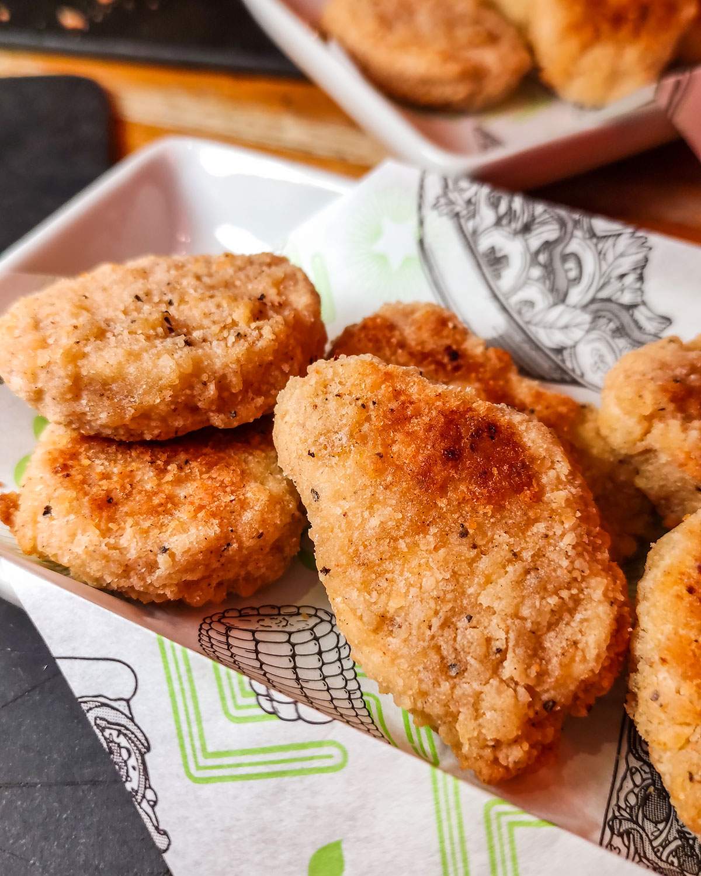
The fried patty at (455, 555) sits 5.0 inches from the camera.
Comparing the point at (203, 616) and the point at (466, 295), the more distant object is the point at (466, 295).
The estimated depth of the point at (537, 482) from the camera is 5.1 inches.
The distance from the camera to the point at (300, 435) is 5.2 inches.
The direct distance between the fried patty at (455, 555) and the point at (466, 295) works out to 2.5 inches.
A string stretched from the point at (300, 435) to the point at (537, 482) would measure 1.2 inches.
